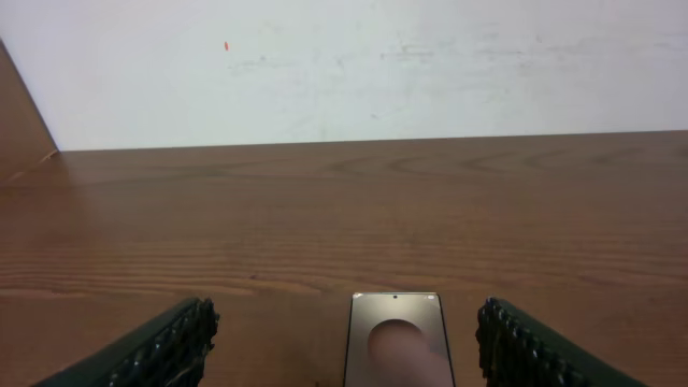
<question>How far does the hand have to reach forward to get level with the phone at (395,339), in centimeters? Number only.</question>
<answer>11.9</answer>
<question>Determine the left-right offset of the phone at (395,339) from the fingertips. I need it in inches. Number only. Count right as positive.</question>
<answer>+1.5</answer>
